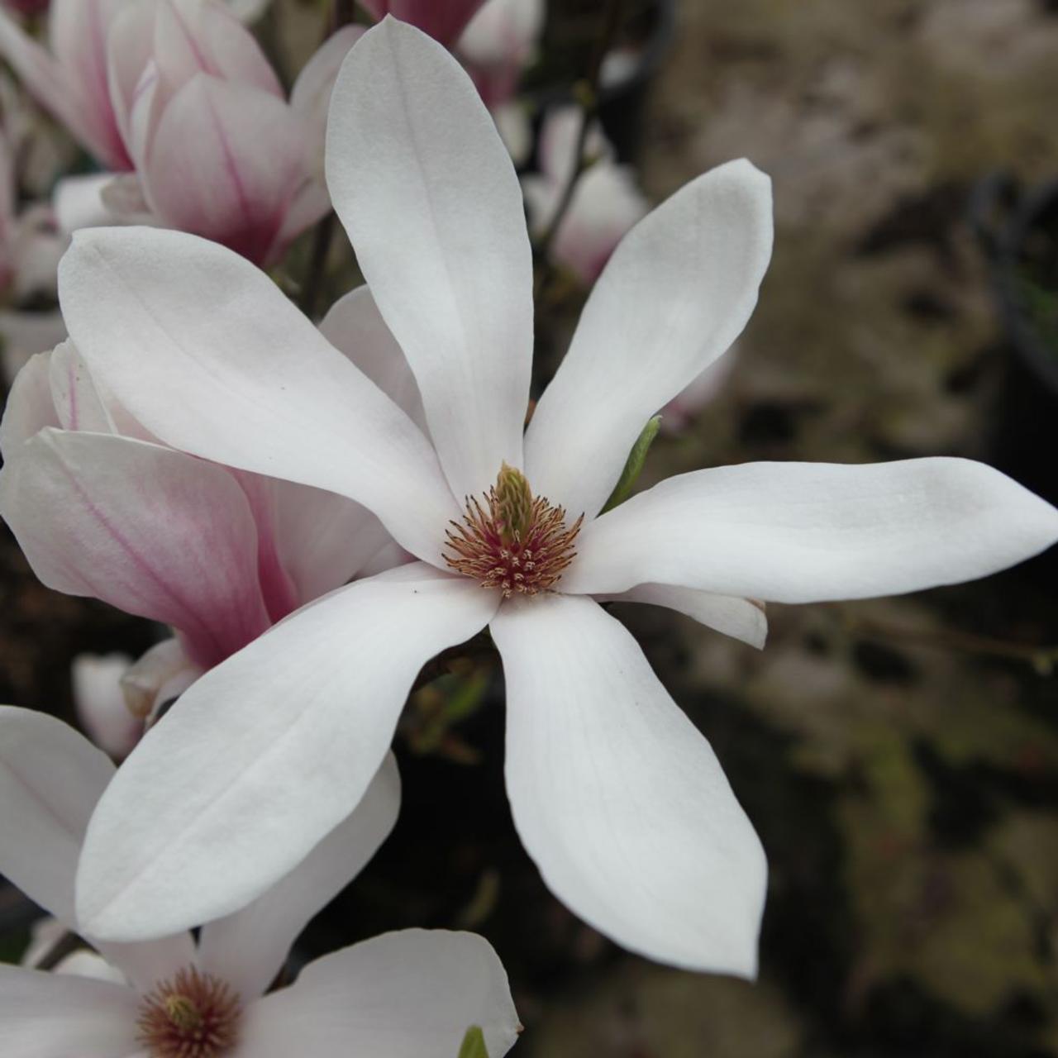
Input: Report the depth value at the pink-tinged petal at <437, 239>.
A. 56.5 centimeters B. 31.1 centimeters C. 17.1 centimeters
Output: B. 31.1 centimeters
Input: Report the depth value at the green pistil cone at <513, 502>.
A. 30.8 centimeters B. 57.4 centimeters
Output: A. 30.8 centimeters
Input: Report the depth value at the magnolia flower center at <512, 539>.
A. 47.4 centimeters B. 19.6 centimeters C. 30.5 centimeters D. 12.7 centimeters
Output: C. 30.5 centimeters
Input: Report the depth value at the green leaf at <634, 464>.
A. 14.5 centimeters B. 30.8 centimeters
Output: B. 30.8 centimeters
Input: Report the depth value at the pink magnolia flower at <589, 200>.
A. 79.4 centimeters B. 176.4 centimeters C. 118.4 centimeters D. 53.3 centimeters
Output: D. 53.3 centimeters
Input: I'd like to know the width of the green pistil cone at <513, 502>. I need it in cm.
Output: 0.6 centimeters
